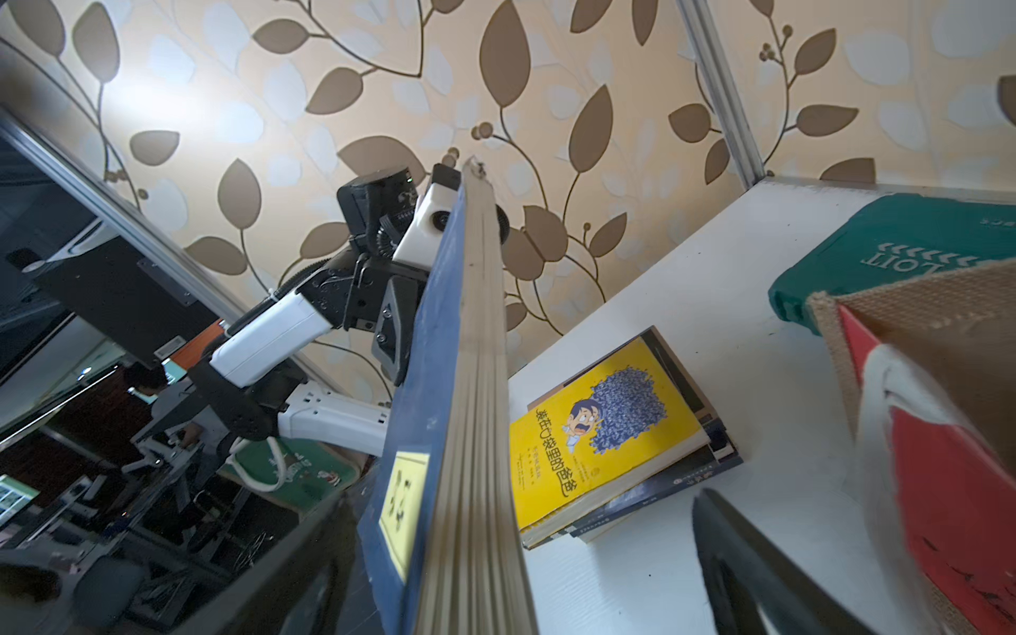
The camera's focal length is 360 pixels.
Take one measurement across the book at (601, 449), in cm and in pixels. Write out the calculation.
Physical size ≈ 14.9 cm
Edge pixels: (563, 384), (626, 490)
Size in the image = √((626 − 563)² + (490 − 384)²) = 123 px
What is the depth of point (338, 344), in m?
0.80
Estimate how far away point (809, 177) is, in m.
0.67
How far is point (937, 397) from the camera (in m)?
0.13
